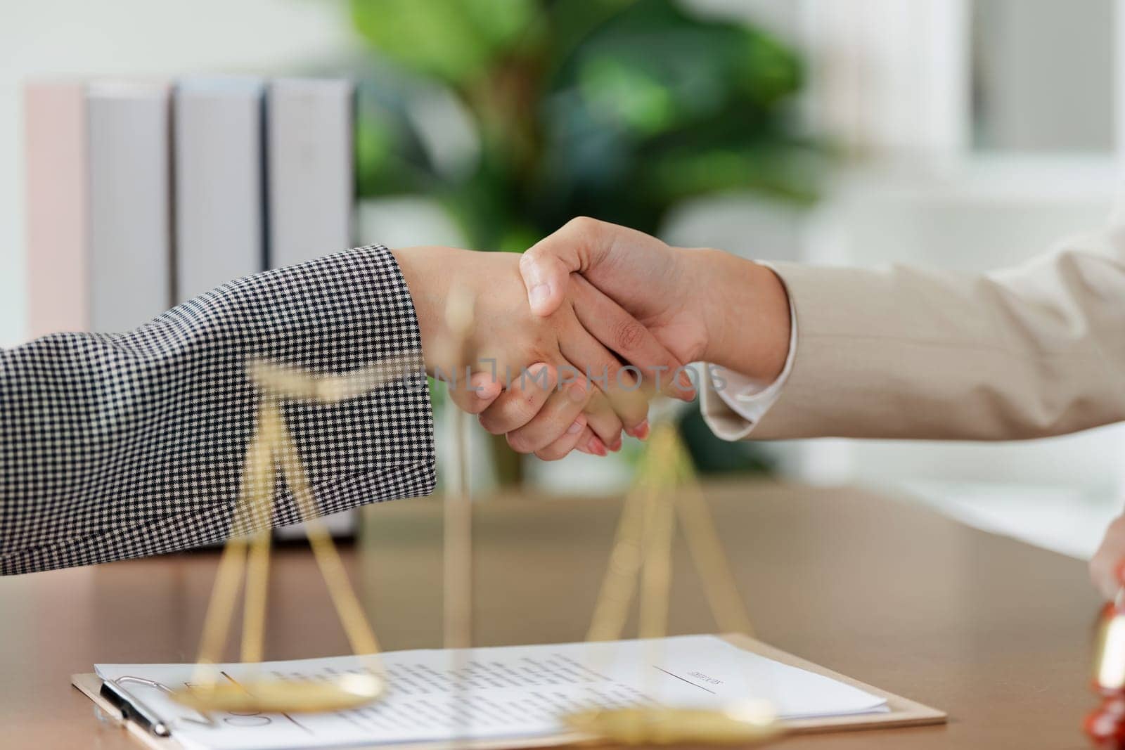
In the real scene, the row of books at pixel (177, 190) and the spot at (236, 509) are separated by 51 centimetres, point to point.
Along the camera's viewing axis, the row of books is 203 centimetres out.
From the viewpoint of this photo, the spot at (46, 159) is 201 centimetres away.
